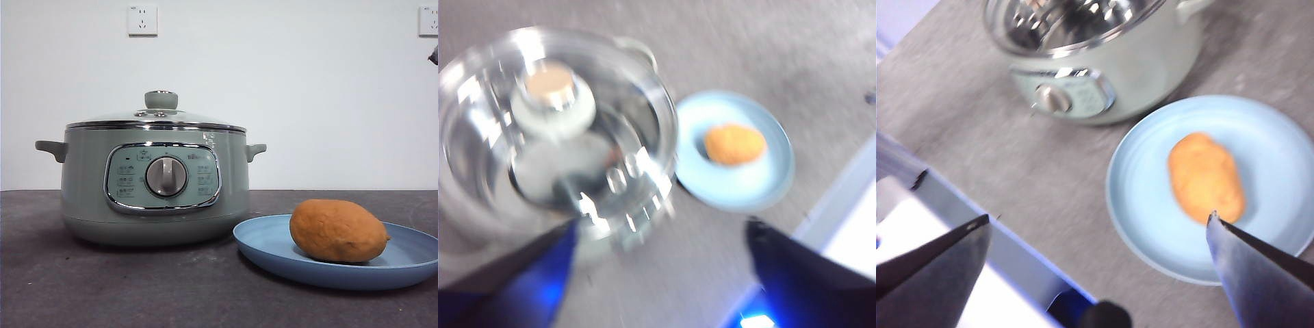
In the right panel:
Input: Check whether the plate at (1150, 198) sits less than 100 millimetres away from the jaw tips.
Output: nope
